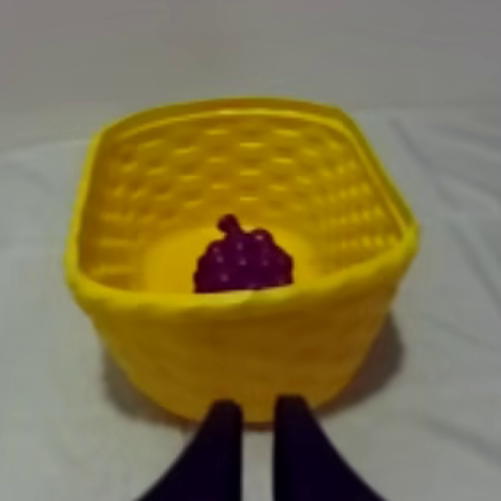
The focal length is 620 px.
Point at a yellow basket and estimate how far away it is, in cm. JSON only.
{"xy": [263, 160], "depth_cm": 46.5}
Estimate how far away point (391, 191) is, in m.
0.350
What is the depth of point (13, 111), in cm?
60.1
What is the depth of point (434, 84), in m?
0.667
